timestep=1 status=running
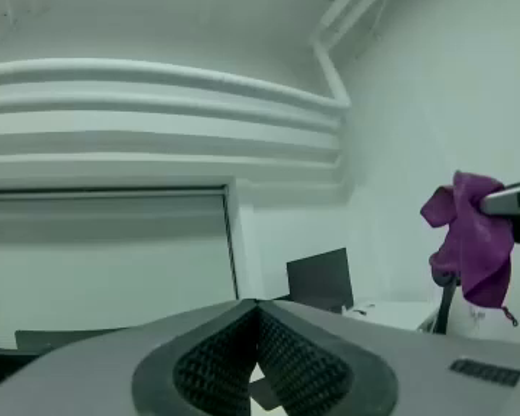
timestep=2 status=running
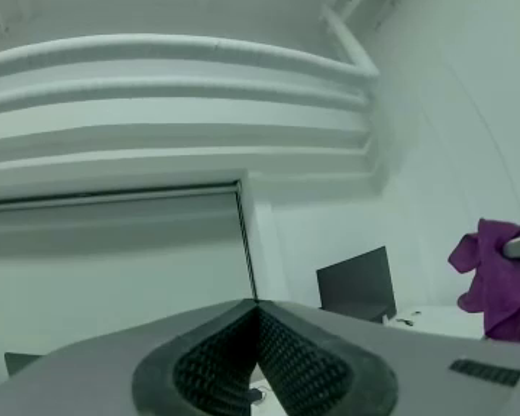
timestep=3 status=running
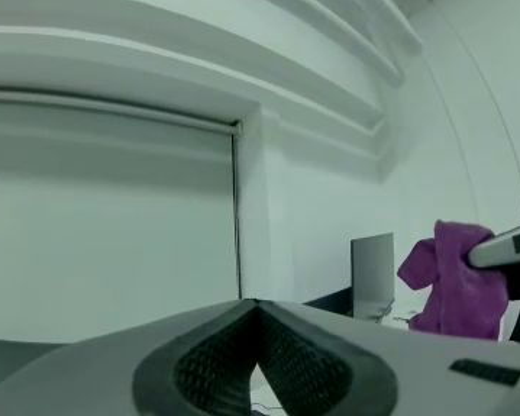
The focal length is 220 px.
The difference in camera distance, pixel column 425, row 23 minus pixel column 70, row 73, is 0.60 metres.
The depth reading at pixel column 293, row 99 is 1.01 metres.
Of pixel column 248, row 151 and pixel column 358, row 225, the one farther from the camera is pixel column 358, row 225.
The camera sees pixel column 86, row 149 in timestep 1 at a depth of 1.04 metres.
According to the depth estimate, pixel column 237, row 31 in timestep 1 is 1.76 metres from the camera.
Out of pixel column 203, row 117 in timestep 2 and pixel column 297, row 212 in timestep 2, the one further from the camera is pixel column 297, row 212 in timestep 2.
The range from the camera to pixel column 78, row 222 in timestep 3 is 0.61 metres.
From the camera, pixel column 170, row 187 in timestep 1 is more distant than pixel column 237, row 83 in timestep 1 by 0.48 metres.
